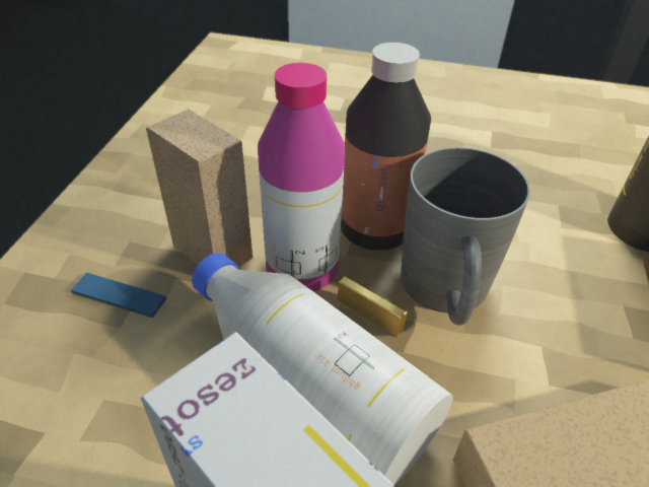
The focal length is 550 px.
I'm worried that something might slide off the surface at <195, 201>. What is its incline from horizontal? 90°
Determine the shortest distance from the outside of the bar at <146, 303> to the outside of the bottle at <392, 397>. 3 cm
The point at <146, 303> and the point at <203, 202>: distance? 9 cm
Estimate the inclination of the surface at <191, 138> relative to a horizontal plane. 0°
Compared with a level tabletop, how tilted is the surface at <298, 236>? 90°
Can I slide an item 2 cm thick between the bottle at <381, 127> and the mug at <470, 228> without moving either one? nope
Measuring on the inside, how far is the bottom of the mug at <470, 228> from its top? 9 cm
